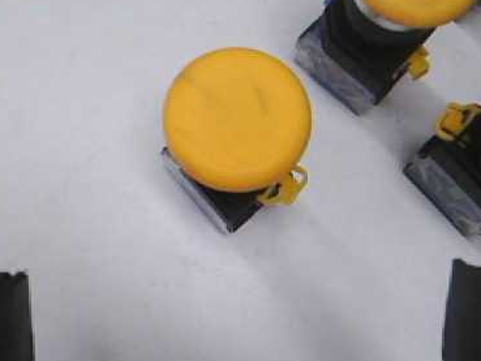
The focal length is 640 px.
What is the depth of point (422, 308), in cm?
22.3
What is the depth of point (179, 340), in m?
0.21
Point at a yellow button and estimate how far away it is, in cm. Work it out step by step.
Position in the image: (239, 115)
Edges: (164, 120), (310, 120)
Span in the image = 310 - 164 = 146 px
Actual span: about 3.7 cm
Depth = focal length * actual span / span in the image = 640 * 3.7 / 146 = 16.2 cm
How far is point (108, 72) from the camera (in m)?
0.24
